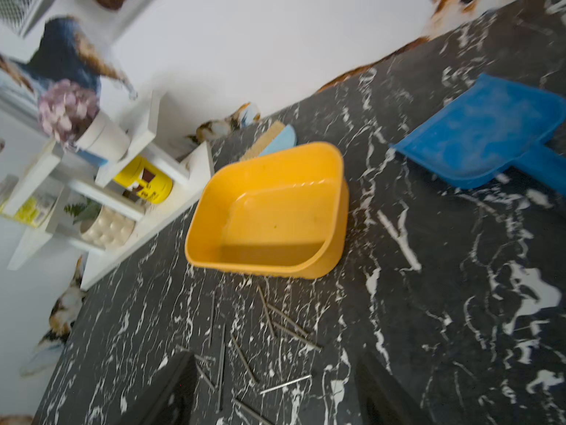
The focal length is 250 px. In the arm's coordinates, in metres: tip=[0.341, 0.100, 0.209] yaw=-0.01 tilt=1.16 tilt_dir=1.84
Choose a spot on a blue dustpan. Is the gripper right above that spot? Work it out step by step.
Blue dustpan: pixel (488, 133)
Spot straight below the gripper: (389, 391)
Offset right in the image ≈ 0.162 m
Offset up in the image ≈ 0.219 m
Image right, in the arm's axes = (cos(yaw), sin(yaw)) = (cos(-0.01), sin(-0.01)) = (1.000, -0.010)
Image up, in the arm's axes = (-sin(yaw), cos(yaw)) = (0.010, 1.000)
Move = offset right × image right + offset up × image up = 0.162 × (1.000, -0.010) + 0.219 × (0.010, 1.000) = (0.164, 0.217) m
New position = tip + move = (0.341, 0.100) + (0.164, 0.217) = (0.505, 0.317) m
Length of the move = √(0.164² + 0.217²) = 0.272 m
Lined up (within 0.02 m)? 0.272 ≥ 0.02, so no
